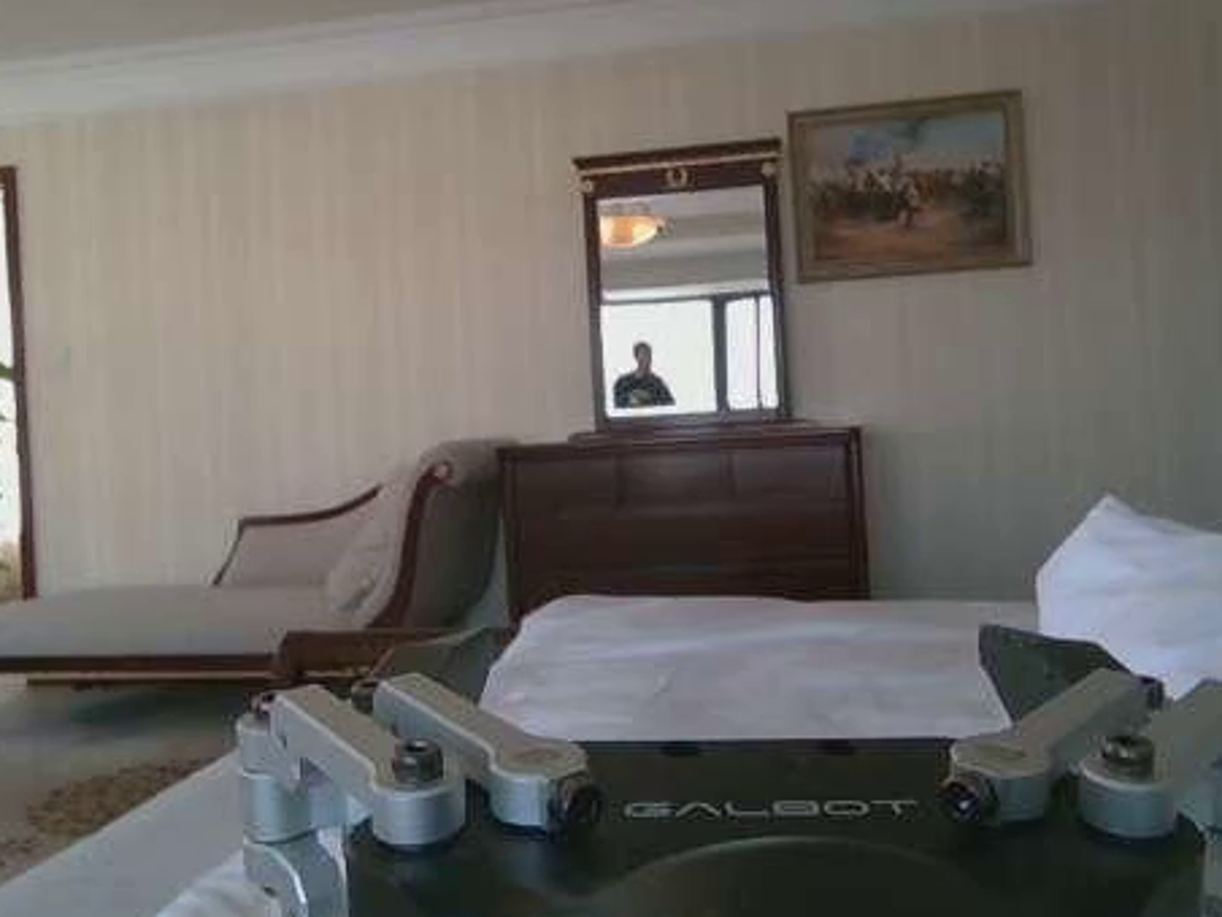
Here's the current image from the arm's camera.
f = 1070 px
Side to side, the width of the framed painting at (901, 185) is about 0.80 meters.
